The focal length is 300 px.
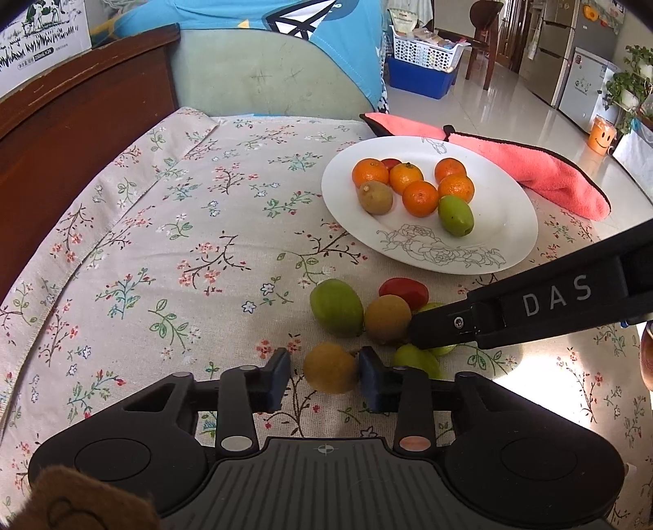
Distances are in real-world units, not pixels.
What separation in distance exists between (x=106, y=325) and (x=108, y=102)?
263mm

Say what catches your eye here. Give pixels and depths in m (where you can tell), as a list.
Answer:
- dark wooden headboard (81, 105)
- red fruit (404, 291): 0.180 m
- green cushion (260, 78): 0.364 m
- green fruit (334, 308): 0.166 m
- white plate (510, 219): 0.238 m
- pink cloth (543, 170): 0.272 m

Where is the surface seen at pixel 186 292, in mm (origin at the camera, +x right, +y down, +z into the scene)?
(-98, 7, 197)

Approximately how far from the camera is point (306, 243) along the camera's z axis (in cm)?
22.7

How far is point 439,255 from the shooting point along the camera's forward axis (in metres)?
0.207

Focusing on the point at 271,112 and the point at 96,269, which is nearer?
the point at 96,269

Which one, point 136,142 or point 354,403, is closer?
point 354,403

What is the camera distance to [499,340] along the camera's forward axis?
3.08 inches

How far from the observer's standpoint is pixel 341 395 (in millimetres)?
157

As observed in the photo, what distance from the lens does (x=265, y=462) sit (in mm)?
55

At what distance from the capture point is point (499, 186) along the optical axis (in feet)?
0.878

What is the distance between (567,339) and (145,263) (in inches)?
13.21

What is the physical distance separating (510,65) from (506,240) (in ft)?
15.785

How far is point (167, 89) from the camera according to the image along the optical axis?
13.53 inches

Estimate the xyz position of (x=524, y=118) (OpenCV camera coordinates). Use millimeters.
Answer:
(1299, -1080, 1485)

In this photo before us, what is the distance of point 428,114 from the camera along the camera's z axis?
1.264 metres

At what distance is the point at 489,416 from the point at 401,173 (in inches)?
8.69
